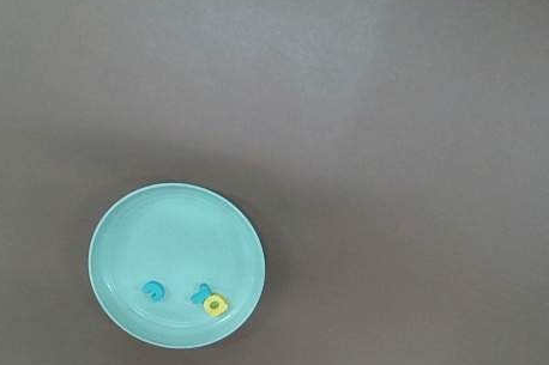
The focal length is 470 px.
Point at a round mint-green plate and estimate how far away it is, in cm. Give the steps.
Position in the image: (176, 235)
Edges: (89, 265), (264, 265)
Apparent span = 264 - 89 = 175 px
Physical span ≈ 19.7 cm
Depth = focal length * physical span / apparent span = 470 * 19.7 / 175 = 52.9 cm
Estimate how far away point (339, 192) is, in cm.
51.4
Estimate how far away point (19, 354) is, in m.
0.587
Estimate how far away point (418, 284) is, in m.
0.541
